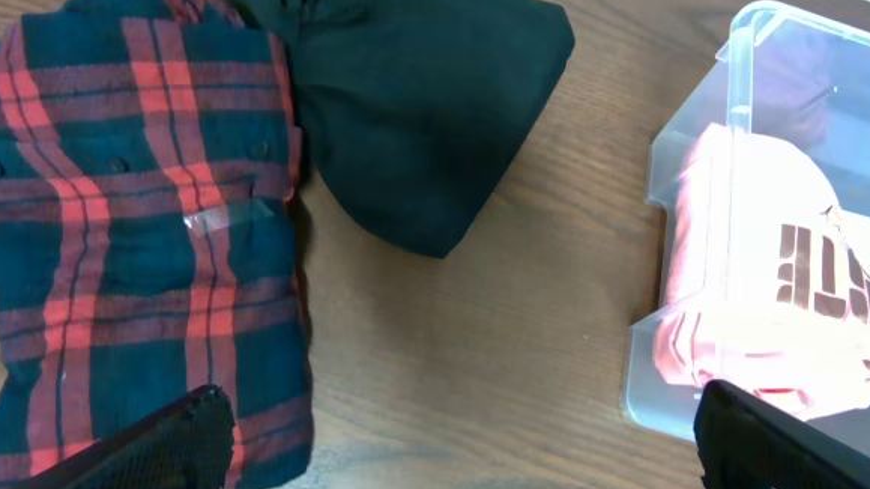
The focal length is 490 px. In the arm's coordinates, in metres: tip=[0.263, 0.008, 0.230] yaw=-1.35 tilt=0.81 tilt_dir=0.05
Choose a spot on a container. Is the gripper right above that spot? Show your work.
Container: pixel (833, 149)
Where the gripper would land: (388, 406)
Gap right in the picture ≈ 0.334 m
Gap up in the picture ≈ 0.191 m
Picture right, in the arm's axes = (cos(yaw), sin(yaw)) = (cos(-1.35), sin(-1.35)) = (0.219, -0.976)
Picture up, in the arm's axes = (-sin(yaw), cos(yaw)) = (0.976, 0.219)
Move = gap right × picture right + gap up × picture up = 0.334 × (0.219, -0.976) + 0.191 × (0.976, 0.219) = (0.260, -0.284) m
Target = tip + move = (0.263, 0.008) + (0.260, -0.284) = (0.523, -0.276) m
Length of the move = √(0.260² + (-0.284)²) = 0.385 m
Lined up (within 0.02 m)? 0.385 ≥ 0.02, so no
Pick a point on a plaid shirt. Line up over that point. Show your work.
Plaid shirt: pixel (135, 134)
Where the gripper would land: (388, 406)
Gap right in the picture ≈ -0.151 m
Gap up in the picture ≈ 0.140 m
Picture right, in the arm's axes = (cos(yaw), sin(yaw)) = (cos(-1.35), sin(-1.35)) = (0.219, -0.976)
Picture up, in the arm's axes = (-sin(yaw), cos(yaw)) = (0.976, 0.219)
Move = gap right × picture right + gap up × picture up = -0.151 × (0.219, -0.976) + 0.140 × (0.976, 0.219) = (0.104, 0.178) m
Target = tip + move = (0.263, 0.008) + (0.104, 0.178) = (0.367, 0.186) m
Length of the move = √(0.104² + 0.178²) = 0.206 m
Lined up before the move (within 0.02 m)? 0.206 ≥ 0.02, so no
